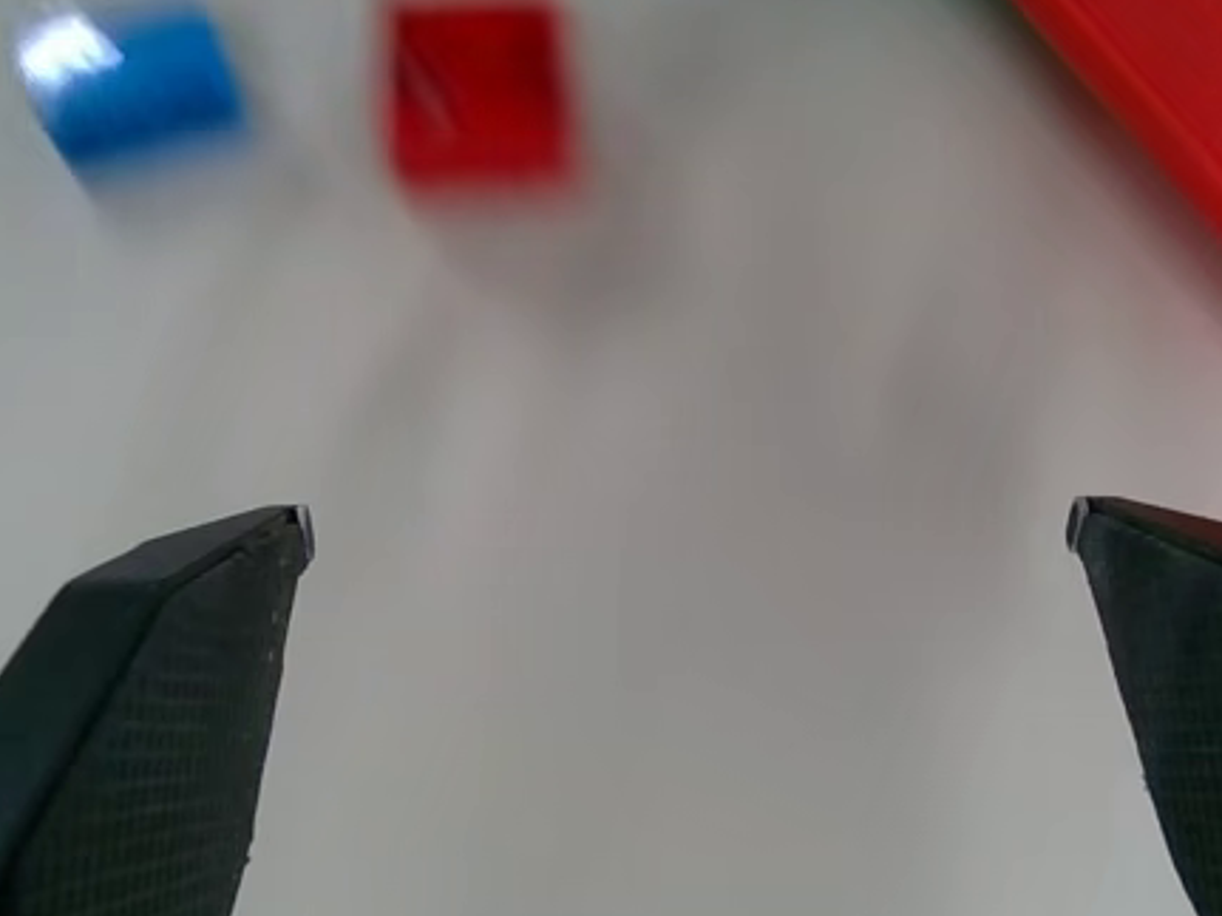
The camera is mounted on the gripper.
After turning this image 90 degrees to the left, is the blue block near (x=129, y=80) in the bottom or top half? Bottom.
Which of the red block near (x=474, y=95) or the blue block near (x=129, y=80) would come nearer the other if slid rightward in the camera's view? The blue block.
